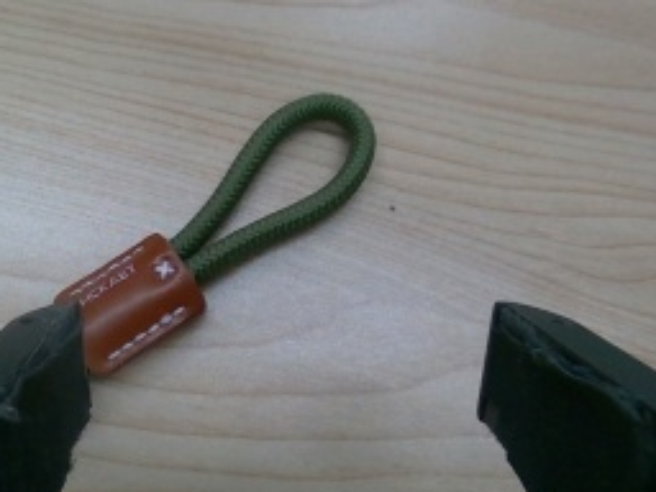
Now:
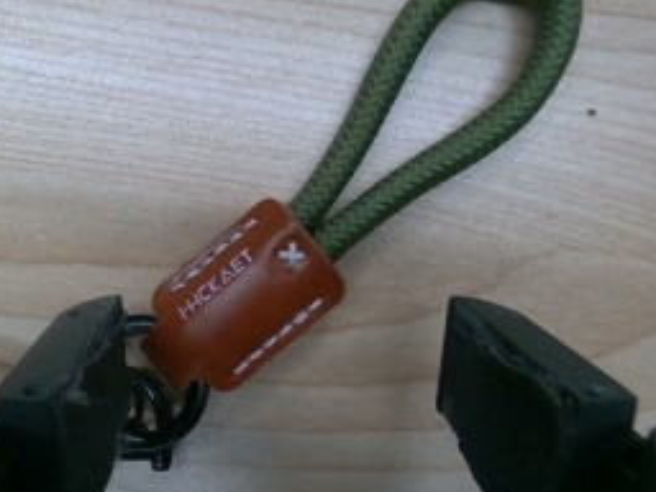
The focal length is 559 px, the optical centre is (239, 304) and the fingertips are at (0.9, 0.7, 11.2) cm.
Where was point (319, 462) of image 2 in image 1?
[177, 462]
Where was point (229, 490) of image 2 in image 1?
[96, 483]
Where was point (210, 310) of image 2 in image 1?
[96, 306]
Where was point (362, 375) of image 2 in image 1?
[219, 386]
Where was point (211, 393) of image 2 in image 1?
[91, 383]
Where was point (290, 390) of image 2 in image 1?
[158, 394]
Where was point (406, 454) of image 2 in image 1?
[251, 462]
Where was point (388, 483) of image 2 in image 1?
[235, 488]
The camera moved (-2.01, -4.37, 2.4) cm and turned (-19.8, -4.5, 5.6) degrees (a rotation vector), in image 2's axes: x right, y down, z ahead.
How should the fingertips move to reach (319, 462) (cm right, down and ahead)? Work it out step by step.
In image 1: (177, 462)
Lens distortion: small
Corrected for the turn = (177, 462) rotated by (19.8, 4.5, -5.6) degrees = (229, 268)
Parallax in y = 268 - 462 = -194 px
Pixels from centre = 268 - 304 = -36 px
Depth = (focal length * move down - pixels from centre * move ahead) / parallax = (559 * (-4.37) - (-36) * 2.4) / (-194) = (-2442.83 - (-86.4)) / (-194) = -2356.43 / (-194) = 12.1 cm
Right of the camera = (x - centre x) * depth / focal length = (319 - 239) * 12.1 / 559 = 1.7 cm
Down from the camera = (y - centre y) * depth / focal length = (462 - 304) * 12.1 / 559 = 3.4 cm
From the fingertips = (right, down, depth) - fingertips = (1.7, 3.4, 12.1) - (0.9, 0.7, 11.2) = (0.8, 2.7, 0.9) cm
Is that point where the fingertips would close? no
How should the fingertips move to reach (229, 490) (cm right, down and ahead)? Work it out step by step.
In image 1: (96, 483)
Lens distortion: small
Corrected for the turn = (96, 483) rotated by (19.8, 4.5, -5.6) degrees = (156, 293)
Parallax in y = 293 - 490 = -197 px
Pixels from centre = 293 - 304 = -11 px
Depth = (focal length * move down - pixels from centre * move ahead) / parallax = (559 * (-4.37) - (-11) * 2.4) / (-197) = (-2442.83 - (-26.4)) / (-197) = -2416.43 / (-197) = 12.3 cm
Right of the camera = (x - centre x) * depth / focal length = (229 - 239) * 12.3 / 559 = -0.2 cm
Down from the camera = (y - centre y) * depth / focal length = (490 - 304) * 12.3 / 559 = 4.1 cm
From the fingertips = (right, down, depth) - fingertips = (-0.2, 4.1, 12.3) - (0.9, 0.7, 11.2) = (-1.1, 3.4, 1.1) cm
Is that point where the fingertips would close? no
